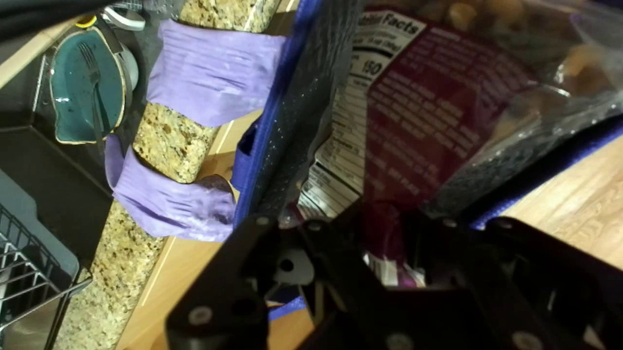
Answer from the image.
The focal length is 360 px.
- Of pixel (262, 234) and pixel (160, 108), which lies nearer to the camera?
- pixel (262, 234)
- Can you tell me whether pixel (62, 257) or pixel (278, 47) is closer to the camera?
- pixel (278, 47)
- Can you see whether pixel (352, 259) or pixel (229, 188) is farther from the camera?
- pixel (229, 188)
